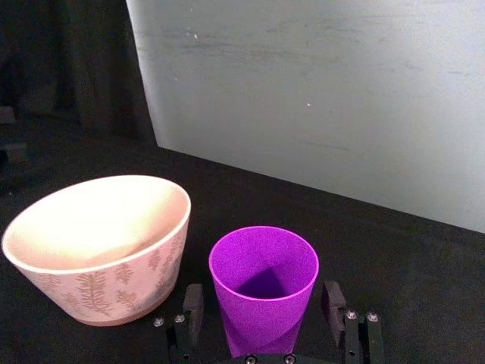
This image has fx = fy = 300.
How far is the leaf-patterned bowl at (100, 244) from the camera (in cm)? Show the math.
Physical size ≈ 12.6 cm
Opposite edges: (80, 320), (103, 178)
Size in pixels = √((103 − 80)² + (320 − 178)²) = 144 px
Depth = focal length × physical size / size in pixels = 300 × 12.6 / 144 = 26.2 cm
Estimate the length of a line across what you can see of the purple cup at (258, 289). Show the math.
Physical size ≈ 5.3 cm
Opposite edges: (216, 293), (312, 286)
Size in pixels = √((312 − 216)² + (293 − 286)²) = 96 px
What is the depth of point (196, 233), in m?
0.342
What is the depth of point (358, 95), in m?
0.616
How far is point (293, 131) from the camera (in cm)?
72.8
